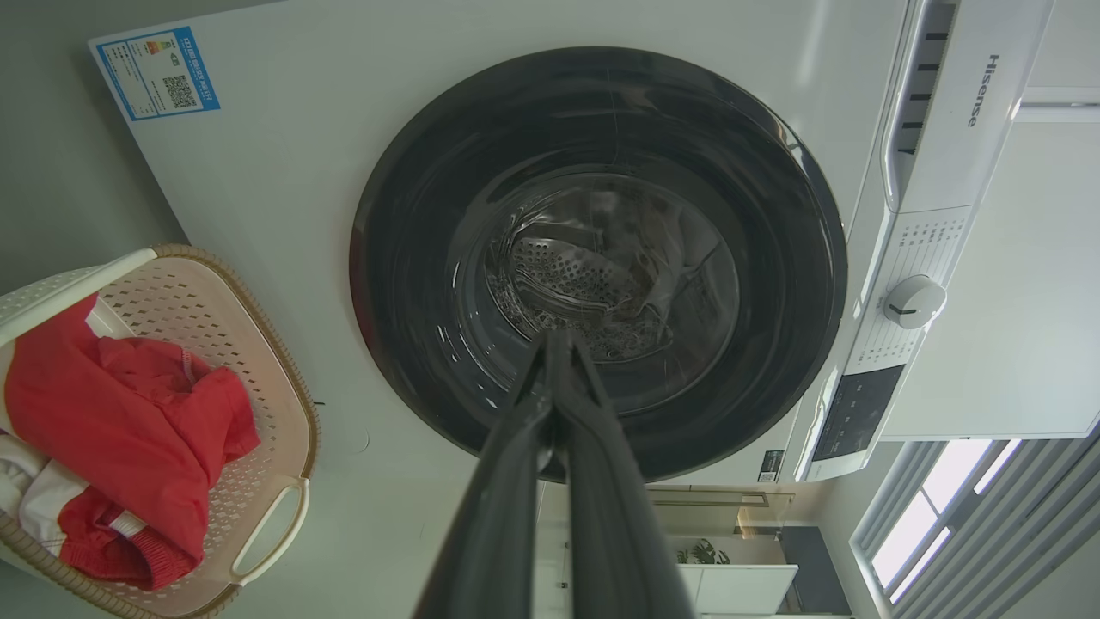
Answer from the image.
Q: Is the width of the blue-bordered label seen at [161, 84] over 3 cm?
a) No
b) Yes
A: b
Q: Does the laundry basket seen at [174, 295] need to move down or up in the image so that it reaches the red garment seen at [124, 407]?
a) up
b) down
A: b
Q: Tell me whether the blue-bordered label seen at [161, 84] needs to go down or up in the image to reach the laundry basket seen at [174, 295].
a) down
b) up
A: a
